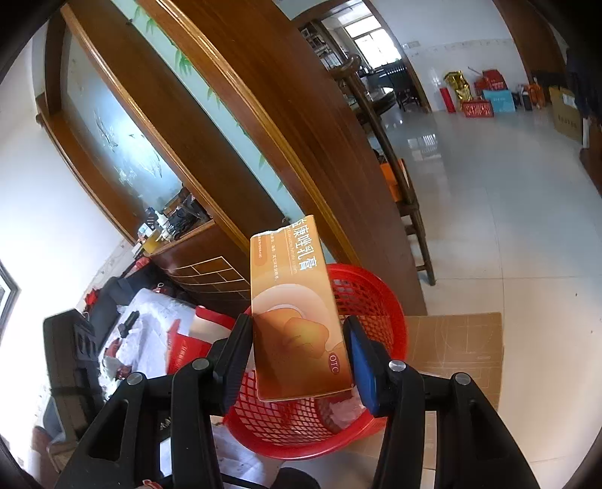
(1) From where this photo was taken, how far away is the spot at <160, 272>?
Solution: Approximately 145 centimeters.
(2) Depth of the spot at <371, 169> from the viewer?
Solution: Looks like 50 centimeters.
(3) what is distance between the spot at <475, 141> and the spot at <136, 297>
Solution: Straight line: 308 centimeters.
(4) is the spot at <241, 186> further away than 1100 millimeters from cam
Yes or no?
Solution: no
